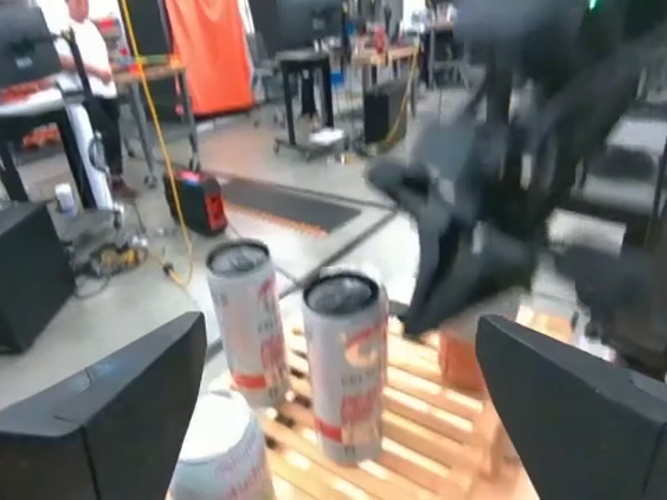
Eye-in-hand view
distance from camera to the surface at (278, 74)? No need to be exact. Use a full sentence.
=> Relative to the camera, the surface at (278, 74) sits at a depth of 4.5 metres.
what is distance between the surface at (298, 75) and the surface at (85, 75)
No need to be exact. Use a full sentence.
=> A string stretched from the surface at (298, 75) to the surface at (85, 75) would measure 2.4 metres.
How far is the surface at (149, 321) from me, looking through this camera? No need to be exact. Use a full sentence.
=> From the viewpoint of this photo, the surface at (149, 321) is 2.3 metres away.
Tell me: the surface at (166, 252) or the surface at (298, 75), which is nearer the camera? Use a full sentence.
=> The surface at (166, 252) and the surface at (298, 75) differ in depth, and the closer of them is the surface at (166, 252).
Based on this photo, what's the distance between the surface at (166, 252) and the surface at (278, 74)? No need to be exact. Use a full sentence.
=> The Euclidean distance from the surface at (166, 252) to the surface at (278, 74) measures 2.4 metres.
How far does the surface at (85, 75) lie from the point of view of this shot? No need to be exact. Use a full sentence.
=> In camera coordinates, the surface at (85, 75) has a depth of 2.9 metres.
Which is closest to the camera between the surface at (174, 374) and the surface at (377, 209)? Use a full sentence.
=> In this photo, of the surface at (174, 374) and the surface at (377, 209), the one closer to the camera is the surface at (174, 374).
